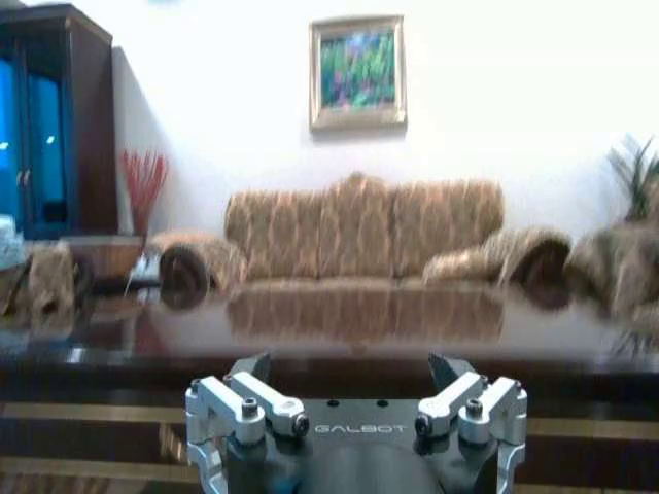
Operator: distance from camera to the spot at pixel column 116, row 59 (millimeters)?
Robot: Approximately 2981 mm.
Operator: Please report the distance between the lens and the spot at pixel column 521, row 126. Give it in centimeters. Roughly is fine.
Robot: It's roughly 258 cm from the lens.
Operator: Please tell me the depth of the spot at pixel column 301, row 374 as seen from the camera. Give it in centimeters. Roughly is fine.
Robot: Its depth is about 64 cm.
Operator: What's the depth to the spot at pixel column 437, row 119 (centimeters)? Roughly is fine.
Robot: Estimated at 267 cm.
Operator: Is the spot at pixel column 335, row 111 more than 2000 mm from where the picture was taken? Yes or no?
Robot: Yes
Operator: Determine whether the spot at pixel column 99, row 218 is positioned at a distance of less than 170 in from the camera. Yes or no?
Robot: Yes
